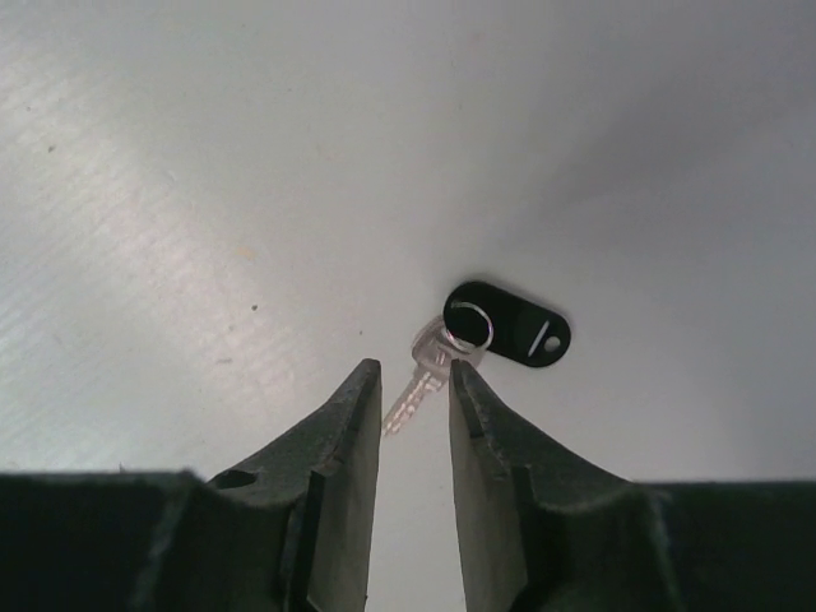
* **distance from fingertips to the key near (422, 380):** 5cm
